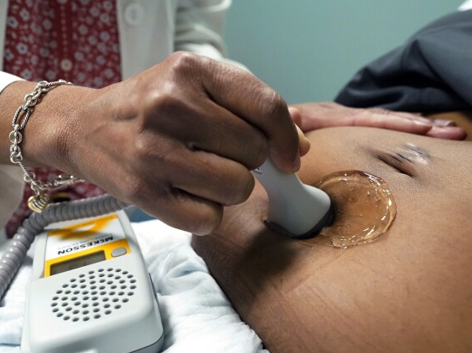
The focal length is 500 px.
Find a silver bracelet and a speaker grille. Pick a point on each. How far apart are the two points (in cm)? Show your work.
Silver bracelet: at (18, 158), depth ≈ 28.0 cm
Speaker grille: at (93, 294), depth ≈ 23.1 cm
Offset across the image ≈ 8.6 cm
Depth offset = 28.0 - 23.1 = 4.9 cm
Straight-line distance = √(offset across the image² + depth offset²) = √(8.6² + 4.9²) = 9.9 cm
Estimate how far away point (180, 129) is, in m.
0.22
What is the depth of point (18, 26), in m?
0.38
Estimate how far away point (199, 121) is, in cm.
21.8
